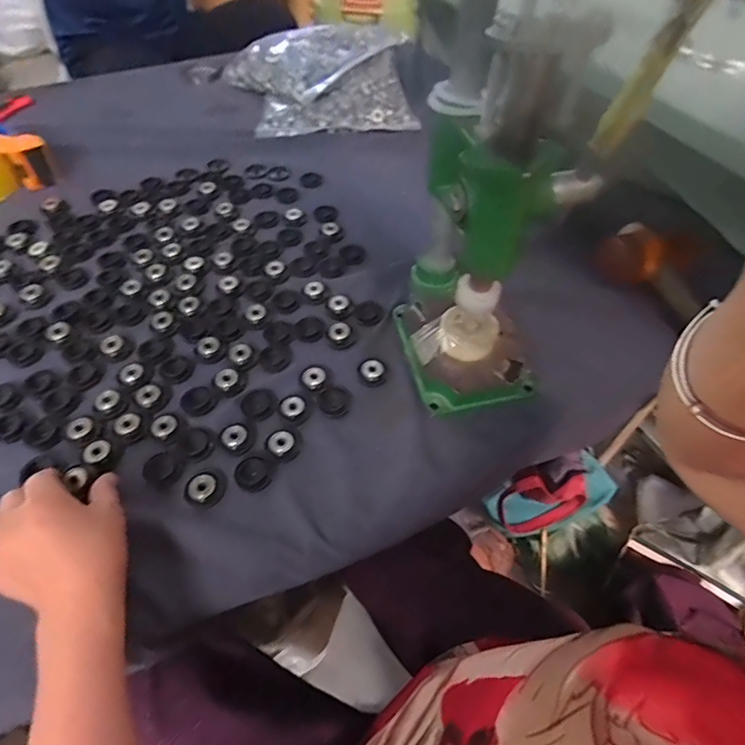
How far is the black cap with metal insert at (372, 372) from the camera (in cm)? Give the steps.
Endpoints: (357, 371), (386, 371)
True span ≈ 3.0 cm
Span in pixels = 386 - 357 = 29 px
Focal length ≈ 470 px
Depth = focal length · true span / span in pixels = 470 · 3.0 / 29 = 48.6 cm
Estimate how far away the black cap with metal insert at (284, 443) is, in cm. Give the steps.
Endpoints: (265, 445), (299, 445)
True span ≈ 3.1 cm
Span in pixels = 299 - 265 = 34 px
Depth = focal length · true span / span in pixels = 470 · 3.1 / 34 = 42.9 cm
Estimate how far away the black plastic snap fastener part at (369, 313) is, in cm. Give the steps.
Endpoints: (353, 313), (384, 313)
True span ≈ 3.5 cm
Span in pixels = 384 - 353 = 31 px
Depth = focal length · true span / span in pixels = 470 · 3.5 / 31 = 53.1 cm
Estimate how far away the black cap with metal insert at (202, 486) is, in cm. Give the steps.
Endpoints: (184, 488), (224, 488)
True span ≈ 3.5 cm
Span in pixels = 224 - 184 = 40 px
Depth = focal length · true span / span in pixels = 470 · 3.5 / 40 = 41.1 cm
